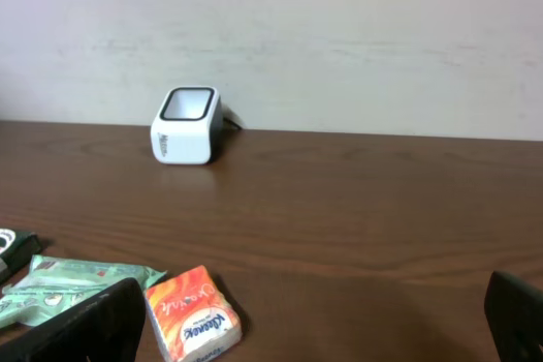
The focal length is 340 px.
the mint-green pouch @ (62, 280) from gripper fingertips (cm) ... 27.5
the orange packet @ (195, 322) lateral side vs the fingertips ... left
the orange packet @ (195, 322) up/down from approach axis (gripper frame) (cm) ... down 11.7
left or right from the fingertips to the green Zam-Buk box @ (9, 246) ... left
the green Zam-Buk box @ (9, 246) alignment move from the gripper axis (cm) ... left 28.4 / down 11.2
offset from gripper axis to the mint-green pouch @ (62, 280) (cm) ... left 20.5 / down 11.5
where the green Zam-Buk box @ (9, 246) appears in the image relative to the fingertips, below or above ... above
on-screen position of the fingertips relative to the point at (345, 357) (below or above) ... above
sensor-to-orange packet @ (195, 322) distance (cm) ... 23.8
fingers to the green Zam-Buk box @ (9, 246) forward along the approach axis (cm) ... 18.7
